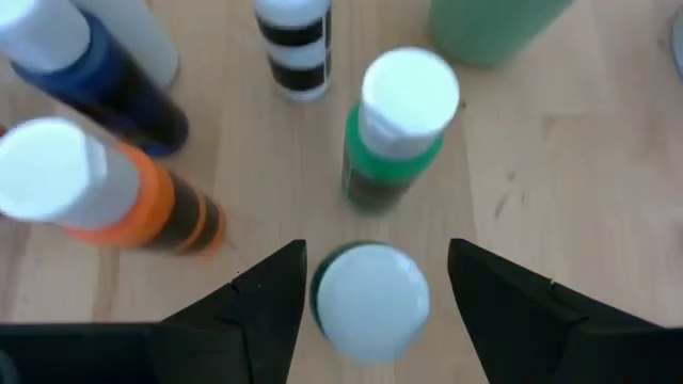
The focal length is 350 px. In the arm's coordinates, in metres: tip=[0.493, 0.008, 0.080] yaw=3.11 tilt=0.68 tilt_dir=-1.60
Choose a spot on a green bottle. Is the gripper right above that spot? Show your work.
Green bottle: at (390, 127)
Going straight down, the gripper lands at: (376, 254)
Gap right in the picture ≈ 0.001 m
Gap up in the picture ≈ 0.029 m
Picture right, in the arm's axes = (cos(yaw), sin(yaw)) = (cos(3.11), sin(3.11)) = (-1.000, 0.032)
Picture up, in the arm's axes = (-sin(yaw), cos(yaw)) = (-0.032, -1.000)
Move = gap right × picture right + gap up × picture up = 0.001 × (-1.000, 0.032) + 0.029 × (-0.032, -1.000) = (-0.002, -0.029) m
Target = tip + move = (0.493, 0.008) + (-0.002, -0.029) = (0.491, -0.021) m
Distance to move = √((-0.002)² + (-0.029)²) = 0.029 m
Lined up (within 0.02 m)? 0.029 ≥ 0.02, so no
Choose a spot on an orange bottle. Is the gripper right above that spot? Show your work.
Orange bottle: at (117, 192)
Going straight down, the gripper lands at: (376, 254)
Gap right in the picture ≈ -0.075 m
Gap up in the picture ≈ 0.015 m
Picture right, in the arm's axes = (cos(yaw), sin(yaw)) = (cos(3.11), sin(3.11)) = (-1.000, 0.032)
Picture up, in the arm's axes = (-sin(yaw), cos(yaw)) = (-0.032, -1.000)
Move = gap right × picture right + gap up × picture up = -0.075 × (-1.000, 0.032) + 0.015 × (-0.032, -1.000) = (0.075, -0.017) m
Target = tip + move = (0.493, 0.008) + (0.075, -0.017) = (0.568, -0.009) m
Distance to move = √(0.075² + (-0.017)²) = 0.077 m
Lined up (within 0.02 m)? 0.077 ≥ 0.02, so no
